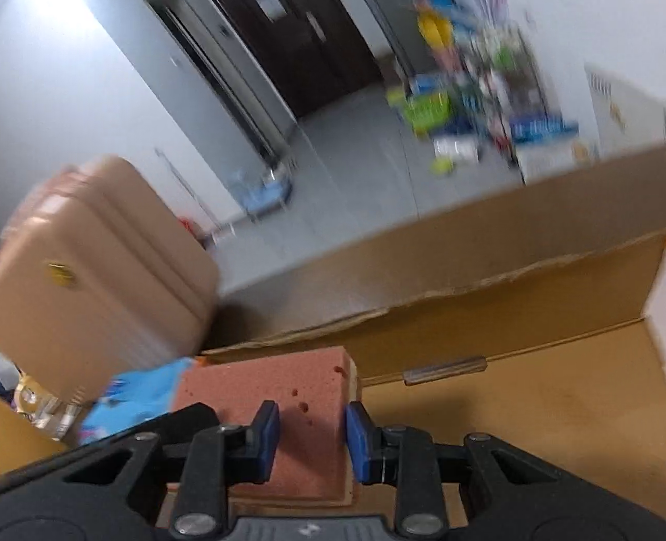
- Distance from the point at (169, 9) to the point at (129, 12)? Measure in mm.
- 786 mm.
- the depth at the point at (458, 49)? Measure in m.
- 1.676 m.
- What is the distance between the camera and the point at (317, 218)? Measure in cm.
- 224.0 cm.
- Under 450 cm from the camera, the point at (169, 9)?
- Yes.
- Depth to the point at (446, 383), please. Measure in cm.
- 23.3 cm.
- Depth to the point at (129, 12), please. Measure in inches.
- 81.0 in.
